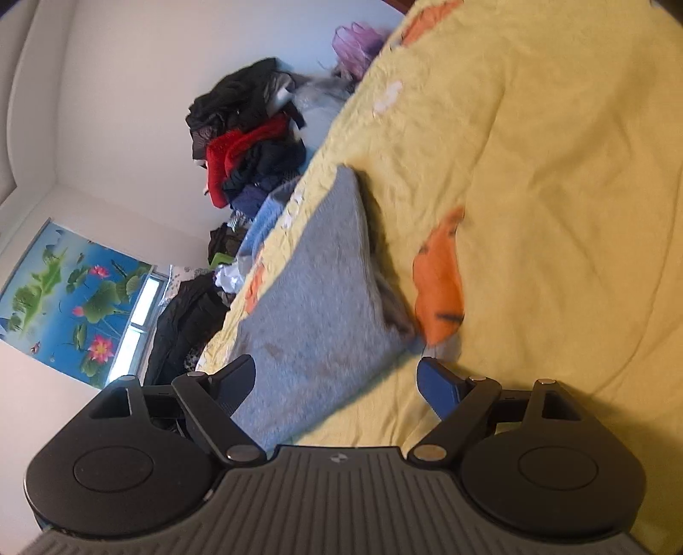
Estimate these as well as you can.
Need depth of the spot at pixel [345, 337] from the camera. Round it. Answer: Approximately 0.23 meters.
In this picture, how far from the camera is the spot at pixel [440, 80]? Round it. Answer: Approximately 0.24 meters.
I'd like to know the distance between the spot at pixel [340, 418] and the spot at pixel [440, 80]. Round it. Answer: Approximately 0.30 meters.
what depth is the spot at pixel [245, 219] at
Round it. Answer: Approximately 1.72 meters.
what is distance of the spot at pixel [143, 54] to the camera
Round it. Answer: Approximately 1.55 meters.
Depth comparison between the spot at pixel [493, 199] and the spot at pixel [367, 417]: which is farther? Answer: The spot at pixel [367, 417].
